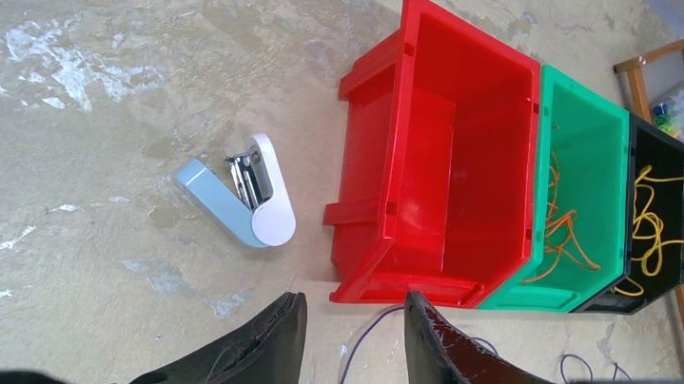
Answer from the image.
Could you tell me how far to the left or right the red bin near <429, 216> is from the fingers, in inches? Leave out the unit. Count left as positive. -2.0
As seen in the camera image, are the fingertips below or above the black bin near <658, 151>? below
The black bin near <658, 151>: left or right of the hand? right
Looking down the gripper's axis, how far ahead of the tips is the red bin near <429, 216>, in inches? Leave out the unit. 5.9
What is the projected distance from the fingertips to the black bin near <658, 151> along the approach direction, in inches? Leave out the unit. 9.8
